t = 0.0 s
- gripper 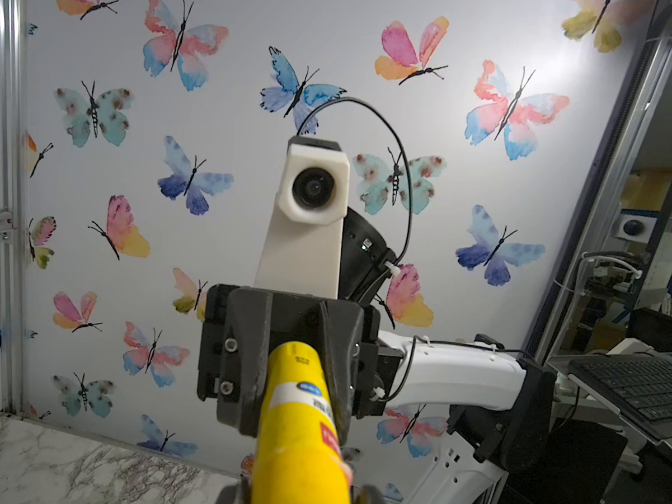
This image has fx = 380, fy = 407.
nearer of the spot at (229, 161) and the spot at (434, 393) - The spot at (434, 393)
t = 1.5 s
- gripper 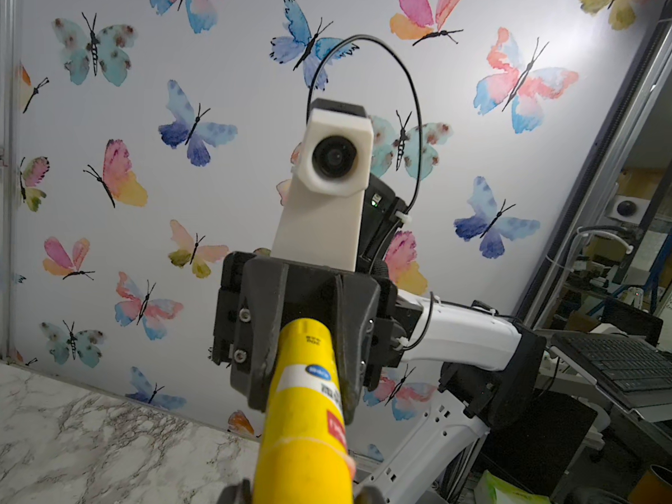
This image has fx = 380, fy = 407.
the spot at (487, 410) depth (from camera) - 0.455 m
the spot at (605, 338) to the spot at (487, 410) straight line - 0.508 m
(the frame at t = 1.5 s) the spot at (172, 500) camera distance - 0.560 m
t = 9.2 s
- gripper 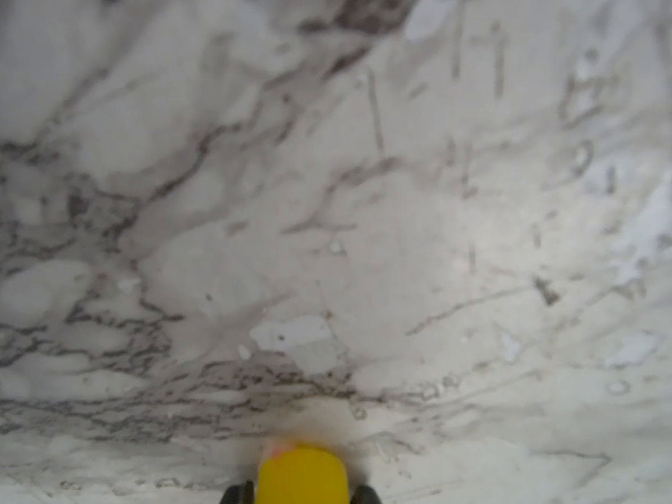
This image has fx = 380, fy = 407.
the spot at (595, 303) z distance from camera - 0.067 m
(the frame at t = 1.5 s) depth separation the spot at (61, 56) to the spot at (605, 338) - 0.194 m
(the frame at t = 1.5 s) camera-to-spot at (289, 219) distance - 0.205 m
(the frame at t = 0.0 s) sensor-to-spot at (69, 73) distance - 0.633 m
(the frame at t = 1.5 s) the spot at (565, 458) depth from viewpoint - 0.851 m
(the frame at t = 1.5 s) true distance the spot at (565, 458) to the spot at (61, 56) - 1.237 m
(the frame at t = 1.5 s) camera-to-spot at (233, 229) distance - 0.698 m
